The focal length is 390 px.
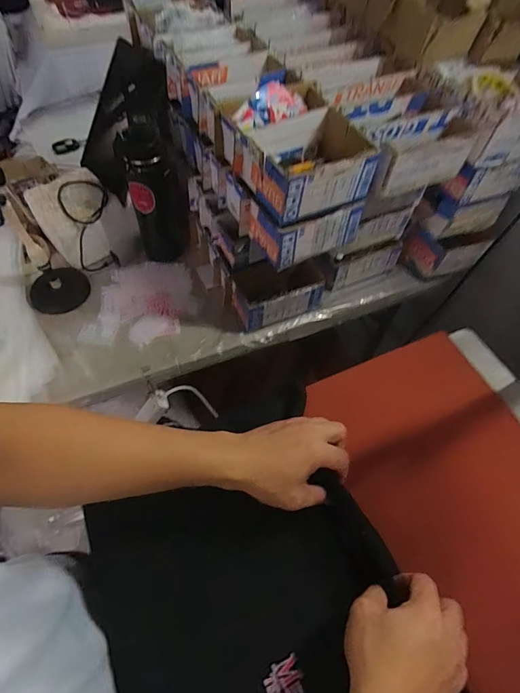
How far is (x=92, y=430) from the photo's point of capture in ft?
1.142

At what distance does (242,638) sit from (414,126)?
71.4cm

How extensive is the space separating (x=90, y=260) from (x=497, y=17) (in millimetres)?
820

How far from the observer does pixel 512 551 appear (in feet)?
1.414

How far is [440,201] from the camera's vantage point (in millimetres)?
741

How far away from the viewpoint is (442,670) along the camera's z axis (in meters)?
0.307

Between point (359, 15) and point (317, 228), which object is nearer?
point (317, 228)

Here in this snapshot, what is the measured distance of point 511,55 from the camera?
0.671 meters

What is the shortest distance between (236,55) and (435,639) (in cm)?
83.2

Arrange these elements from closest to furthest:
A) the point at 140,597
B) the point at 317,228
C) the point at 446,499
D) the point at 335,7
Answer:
the point at 140,597, the point at 446,499, the point at 317,228, the point at 335,7

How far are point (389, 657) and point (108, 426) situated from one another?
29.3 centimetres

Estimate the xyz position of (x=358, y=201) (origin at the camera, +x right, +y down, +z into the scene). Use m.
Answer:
(0.148, -0.220, 0.595)

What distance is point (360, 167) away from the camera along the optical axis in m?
0.540

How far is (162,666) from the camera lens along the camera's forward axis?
1.320 ft

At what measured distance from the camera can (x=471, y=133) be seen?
0.586 m

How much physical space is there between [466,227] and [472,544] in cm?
58.2

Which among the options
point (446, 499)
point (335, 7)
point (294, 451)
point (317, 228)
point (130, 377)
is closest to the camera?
point (294, 451)

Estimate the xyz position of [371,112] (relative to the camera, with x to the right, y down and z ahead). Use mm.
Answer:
(175, -368, 616)

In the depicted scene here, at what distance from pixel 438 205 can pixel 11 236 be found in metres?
0.917

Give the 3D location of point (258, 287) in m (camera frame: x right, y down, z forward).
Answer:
(-0.002, -0.119, 0.793)

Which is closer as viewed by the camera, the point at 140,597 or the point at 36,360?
the point at 140,597

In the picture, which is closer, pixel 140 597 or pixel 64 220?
pixel 140 597

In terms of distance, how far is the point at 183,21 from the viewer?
0.703 meters
